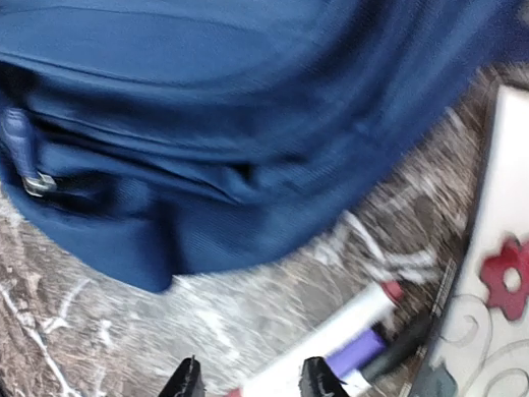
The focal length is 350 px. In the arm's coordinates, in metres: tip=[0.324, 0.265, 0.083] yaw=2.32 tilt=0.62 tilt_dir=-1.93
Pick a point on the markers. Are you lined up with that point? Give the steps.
Markers: pixel (312, 345)
Spot straight below the gripper: (298, 319)
Offset right in the picture ≈ 0.007 m
Offset up in the picture ≈ -0.011 m
Picture right, in the arm's axes = (cos(yaw), sin(yaw)) = (cos(2.32), sin(2.32)) = (-0.681, 0.732)
Picture up, in the arm's axes = (-sin(yaw), cos(yaw)) = (-0.732, -0.681)
Move = offset right · picture right + offset up · picture up = 0.007 · (-0.681, 0.732) + (-0.011) · (-0.732, -0.681) = (0.003, 0.013) m
New position = tip + move = (0.324, 0.265) + (0.003, 0.013) = (0.327, 0.278) m
Distance to move = √(0.003² + 0.013²) = 0.013 m
Lined up (within 0.02 m)? 0.013 < 0.02, so yes
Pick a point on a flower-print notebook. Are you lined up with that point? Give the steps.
Flower-print notebook: pixel (526, 289)
Spot straight below the gripper: (298, 319)
Offset right in the picture ≈ 0.109 m
Offset up in the picture ≈ 0.012 m
Picture right, in the arm's axes = (cos(yaw), sin(yaw)) = (cos(2.32), sin(2.32)) = (-0.681, 0.732)
Picture up, in the arm's axes = (-sin(yaw), cos(yaw)) = (-0.732, -0.681)
Move = offset right · picture right + offset up · picture up = 0.109 · (-0.681, 0.732) + 0.012 · (-0.732, -0.681) = (-0.083, 0.072) m
New position = tip + move = (0.324, 0.265) + (-0.083, 0.072) = (0.241, 0.337) m
Distance to move = √((-0.083)² + 0.072²) = 0.110 m
Lined up (within 0.02 m)? 0.110 ≥ 0.02, so no
